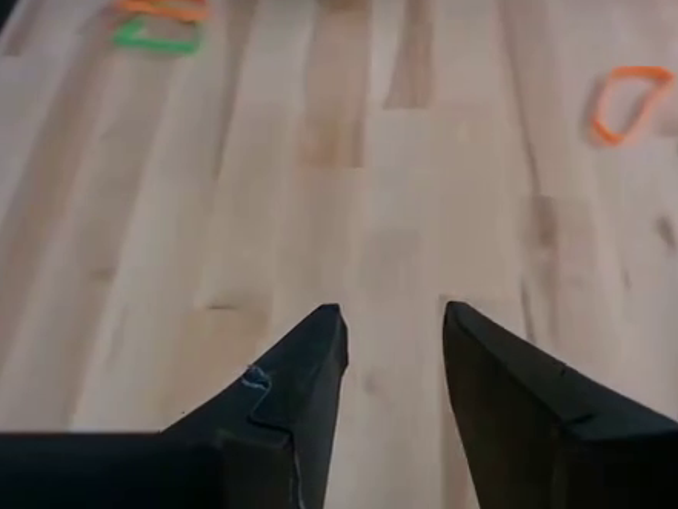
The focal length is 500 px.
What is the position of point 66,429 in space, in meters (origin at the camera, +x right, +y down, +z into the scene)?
(-0.130, 0.084, 0.243)

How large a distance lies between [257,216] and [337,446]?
0.437 feet

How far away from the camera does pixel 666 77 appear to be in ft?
1.042

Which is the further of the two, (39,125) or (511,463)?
(39,125)

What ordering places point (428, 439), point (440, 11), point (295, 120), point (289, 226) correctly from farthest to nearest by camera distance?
point (440, 11) > point (295, 120) > point (289, 226) > point (428, 439)

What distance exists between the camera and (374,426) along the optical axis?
235mm

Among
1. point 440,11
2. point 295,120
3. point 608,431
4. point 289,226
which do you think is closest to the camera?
point 608,431

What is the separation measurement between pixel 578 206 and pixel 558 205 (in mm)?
11

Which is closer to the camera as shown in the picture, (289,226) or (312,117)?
(289,226)

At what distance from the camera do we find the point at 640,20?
0.343 metres

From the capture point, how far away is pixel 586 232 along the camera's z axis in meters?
0.272

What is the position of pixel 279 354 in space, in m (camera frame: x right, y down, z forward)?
(-0.009, 0.016, 0.080)

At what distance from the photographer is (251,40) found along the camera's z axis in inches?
13.99

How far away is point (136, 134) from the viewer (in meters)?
0.322

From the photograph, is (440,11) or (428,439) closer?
(428,439)

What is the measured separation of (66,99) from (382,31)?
0.222 metres

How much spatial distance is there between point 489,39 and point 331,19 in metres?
0.115

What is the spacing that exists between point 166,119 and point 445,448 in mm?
258

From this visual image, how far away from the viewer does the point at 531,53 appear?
1.098 feet

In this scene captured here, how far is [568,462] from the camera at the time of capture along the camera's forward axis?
2.31 inches

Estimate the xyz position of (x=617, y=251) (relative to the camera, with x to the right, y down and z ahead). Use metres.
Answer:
(0.152, -0.002, 0.266)

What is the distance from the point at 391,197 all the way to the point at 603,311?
0.420ft

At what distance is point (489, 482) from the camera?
0.267ft
